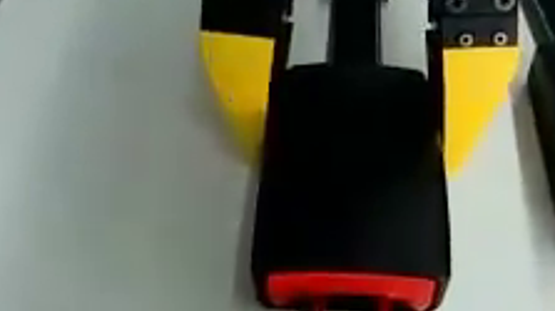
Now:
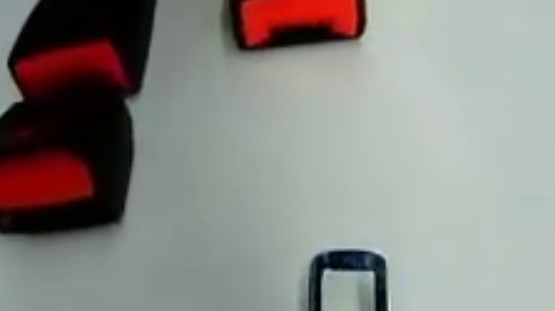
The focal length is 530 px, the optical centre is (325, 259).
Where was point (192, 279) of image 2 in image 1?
out of view
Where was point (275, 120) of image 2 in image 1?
out of view
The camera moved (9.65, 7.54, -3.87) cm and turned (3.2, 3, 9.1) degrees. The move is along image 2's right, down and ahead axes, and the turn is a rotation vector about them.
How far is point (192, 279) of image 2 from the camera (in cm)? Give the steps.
In image 1: out of view, so can't triangulate
Depth ≈ 16.0 cm
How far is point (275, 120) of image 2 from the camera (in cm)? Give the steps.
In image 1: out of view, so can't triangulate
Depth ≈ 18.4 cm
